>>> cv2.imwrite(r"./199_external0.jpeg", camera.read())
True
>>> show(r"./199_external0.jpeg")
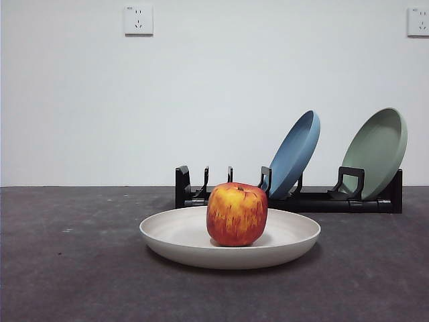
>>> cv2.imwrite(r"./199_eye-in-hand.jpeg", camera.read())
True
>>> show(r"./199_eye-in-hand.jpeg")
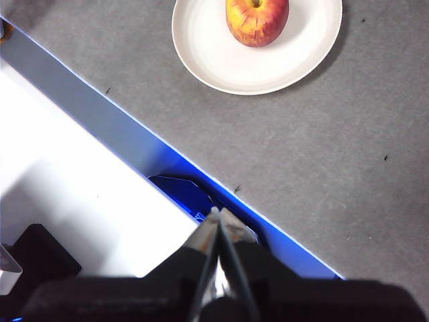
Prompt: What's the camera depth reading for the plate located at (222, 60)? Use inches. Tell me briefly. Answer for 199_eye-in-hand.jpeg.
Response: 14.9 inches or so.

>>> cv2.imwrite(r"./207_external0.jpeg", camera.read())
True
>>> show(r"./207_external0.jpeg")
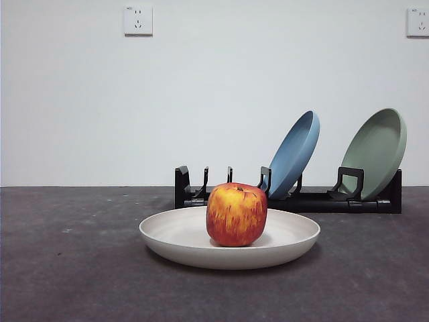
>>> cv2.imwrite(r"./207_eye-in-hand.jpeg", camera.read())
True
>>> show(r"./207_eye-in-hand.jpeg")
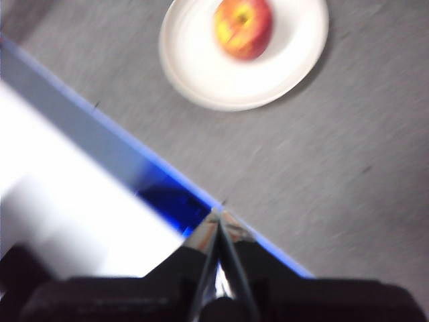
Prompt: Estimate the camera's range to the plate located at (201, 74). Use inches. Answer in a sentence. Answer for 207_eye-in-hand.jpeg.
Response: Its depth is about 15.4 inches.

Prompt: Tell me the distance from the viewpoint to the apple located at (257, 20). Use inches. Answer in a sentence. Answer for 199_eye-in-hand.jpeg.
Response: I'd say 12.5 inches.

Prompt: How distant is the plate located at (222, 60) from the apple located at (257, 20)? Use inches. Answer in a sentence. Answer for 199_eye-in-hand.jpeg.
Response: The distance is about 3.0 inches.

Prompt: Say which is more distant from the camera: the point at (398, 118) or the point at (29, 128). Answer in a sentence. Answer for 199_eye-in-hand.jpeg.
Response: That would be the point at (29, 128).

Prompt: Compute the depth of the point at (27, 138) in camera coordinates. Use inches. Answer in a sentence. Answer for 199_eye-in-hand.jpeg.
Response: Its depth is about 16.1 inches.

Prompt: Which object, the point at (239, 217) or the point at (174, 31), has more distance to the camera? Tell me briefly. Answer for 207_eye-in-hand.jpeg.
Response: The point at (174, 31), I'd say.

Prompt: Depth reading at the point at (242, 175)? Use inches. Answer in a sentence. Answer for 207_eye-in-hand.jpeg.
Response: I'd say 14.1 inches.

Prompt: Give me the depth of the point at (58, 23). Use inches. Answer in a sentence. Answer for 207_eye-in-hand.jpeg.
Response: The depth is 17.7 inches.

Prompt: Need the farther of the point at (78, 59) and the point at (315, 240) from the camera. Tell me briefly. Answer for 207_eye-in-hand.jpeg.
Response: the point at (78, 59)

